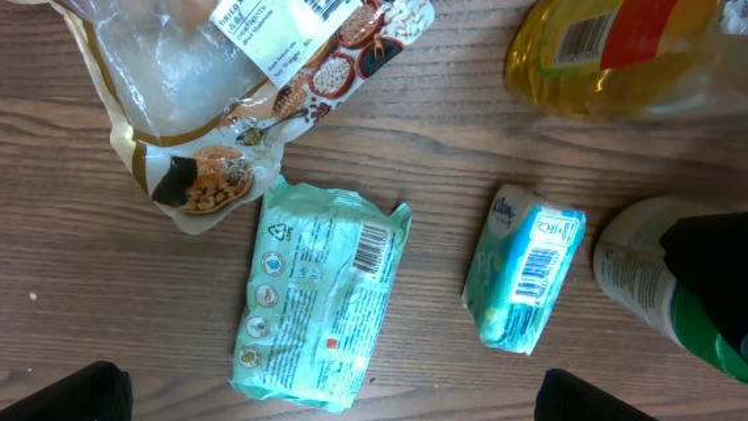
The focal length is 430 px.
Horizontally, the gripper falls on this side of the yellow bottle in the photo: left
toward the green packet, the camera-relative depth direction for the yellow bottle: farther
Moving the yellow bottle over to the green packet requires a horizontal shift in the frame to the left.
